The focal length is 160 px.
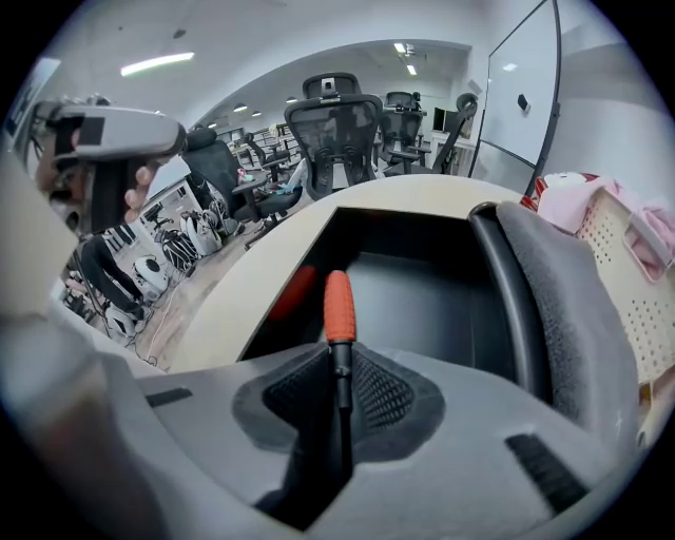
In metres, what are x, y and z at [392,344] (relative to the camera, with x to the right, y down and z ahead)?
(0.040, 0.059, 0.107)

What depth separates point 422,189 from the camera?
0.297m

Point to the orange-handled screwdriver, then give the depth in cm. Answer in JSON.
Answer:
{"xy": [340, 307], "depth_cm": 12.1}

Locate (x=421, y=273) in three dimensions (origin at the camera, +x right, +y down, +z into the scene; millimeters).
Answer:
(81, 8, 144)

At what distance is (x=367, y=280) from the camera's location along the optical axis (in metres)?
0.149

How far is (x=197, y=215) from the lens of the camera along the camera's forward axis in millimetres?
1186

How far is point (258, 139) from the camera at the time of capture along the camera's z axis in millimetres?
3037

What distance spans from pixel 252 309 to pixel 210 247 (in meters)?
1.729

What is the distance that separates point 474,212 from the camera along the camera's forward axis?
99mm

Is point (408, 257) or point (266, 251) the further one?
point (266, 251)

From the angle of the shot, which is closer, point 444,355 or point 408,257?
point 444,355

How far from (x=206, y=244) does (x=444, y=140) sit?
2.790 m

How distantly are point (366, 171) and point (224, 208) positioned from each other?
4.911ft

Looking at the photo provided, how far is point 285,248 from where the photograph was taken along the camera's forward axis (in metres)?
0.201

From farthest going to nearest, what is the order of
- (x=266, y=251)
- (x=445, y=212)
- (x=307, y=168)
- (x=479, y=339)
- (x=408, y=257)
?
1. (x=307, y=168)
2. (x=445, y=212)
3. (x=266, y=251)
4. (x=408, y=257)
5. (x=479, y=339)

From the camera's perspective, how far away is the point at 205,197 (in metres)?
1.295

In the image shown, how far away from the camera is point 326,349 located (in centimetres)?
9.9

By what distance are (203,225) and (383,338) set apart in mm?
1778
